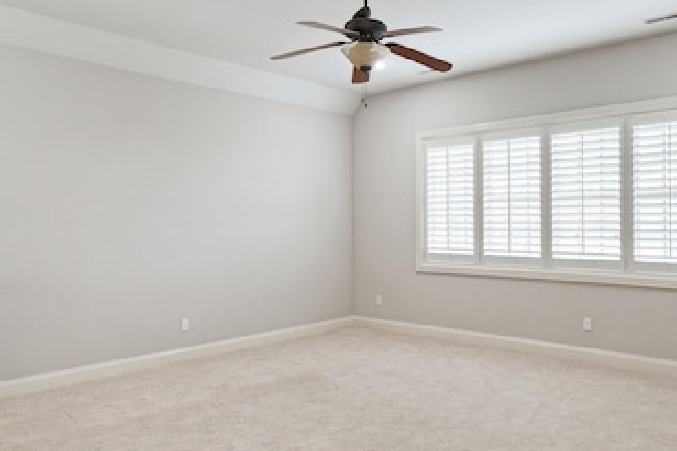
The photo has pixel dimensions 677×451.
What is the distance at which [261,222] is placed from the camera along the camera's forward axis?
6.57 metres

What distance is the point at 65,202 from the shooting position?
522 cm

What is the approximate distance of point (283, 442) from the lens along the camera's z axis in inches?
143

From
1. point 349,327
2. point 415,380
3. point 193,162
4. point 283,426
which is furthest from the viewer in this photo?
point 349,327

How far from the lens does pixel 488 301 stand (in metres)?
6.03

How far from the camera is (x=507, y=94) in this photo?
19.4 ft

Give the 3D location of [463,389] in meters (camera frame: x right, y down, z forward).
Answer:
(1.01, 1.31, 4.56)

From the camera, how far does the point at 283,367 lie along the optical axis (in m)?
5.49

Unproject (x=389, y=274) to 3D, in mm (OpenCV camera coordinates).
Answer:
(651, 593, 7065)

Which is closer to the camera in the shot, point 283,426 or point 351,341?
point 283,426

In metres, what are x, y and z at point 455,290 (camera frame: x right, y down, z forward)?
(1.33, 0.73, 6.36)

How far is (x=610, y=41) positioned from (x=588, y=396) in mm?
3105

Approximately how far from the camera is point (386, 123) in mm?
7103

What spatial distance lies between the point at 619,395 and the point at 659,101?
250 cm

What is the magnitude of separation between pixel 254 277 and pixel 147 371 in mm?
1447

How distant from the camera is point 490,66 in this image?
5.93 metres

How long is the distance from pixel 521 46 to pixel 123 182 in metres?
3.85

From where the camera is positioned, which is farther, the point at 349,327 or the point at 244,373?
the point at 349,327

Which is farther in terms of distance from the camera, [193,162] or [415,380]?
[193,162]

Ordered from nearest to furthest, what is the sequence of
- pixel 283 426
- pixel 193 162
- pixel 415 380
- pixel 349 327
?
pixel 283 426, pixel 415 380, pixel 193 162, pixel 349 327

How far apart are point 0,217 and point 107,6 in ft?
6.01

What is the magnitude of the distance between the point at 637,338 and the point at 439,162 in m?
2.86

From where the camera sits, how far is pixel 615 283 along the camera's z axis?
4990 mm
